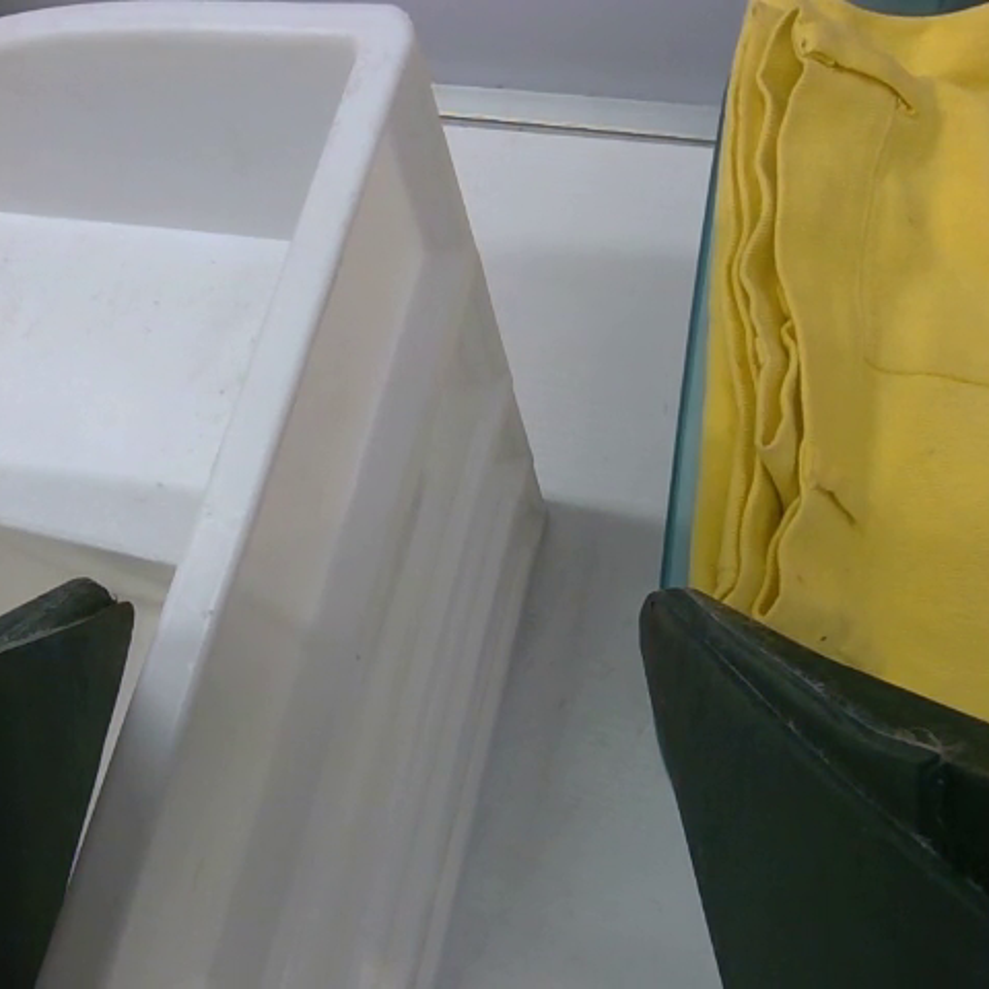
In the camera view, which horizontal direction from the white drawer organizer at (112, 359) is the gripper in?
right

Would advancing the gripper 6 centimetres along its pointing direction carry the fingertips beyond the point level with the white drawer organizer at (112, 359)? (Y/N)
N

